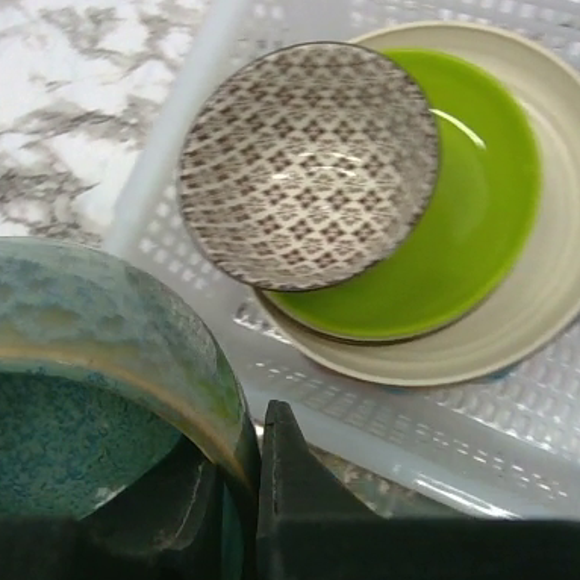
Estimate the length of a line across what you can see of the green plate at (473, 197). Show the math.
Physical span ≈ 14.1 cm
Edge pixels: (367, 337), (489, 75)
Span in pixels = sqrt((489 - 367)^2 + (337 - 75)^2) = 289 px
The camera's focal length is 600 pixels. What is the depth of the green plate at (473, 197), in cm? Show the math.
Depth = focal length * physical span / span in pixels = 600 * 14.1 / 289 = 29.3 cm
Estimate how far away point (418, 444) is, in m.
0.280
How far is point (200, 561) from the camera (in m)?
0.061
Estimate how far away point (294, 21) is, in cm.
34.6
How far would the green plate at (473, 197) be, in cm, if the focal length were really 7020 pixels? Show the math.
Depth = focal length * physical span / span in pixels = 7020 * 14.1 / 289 = 342.5 cm
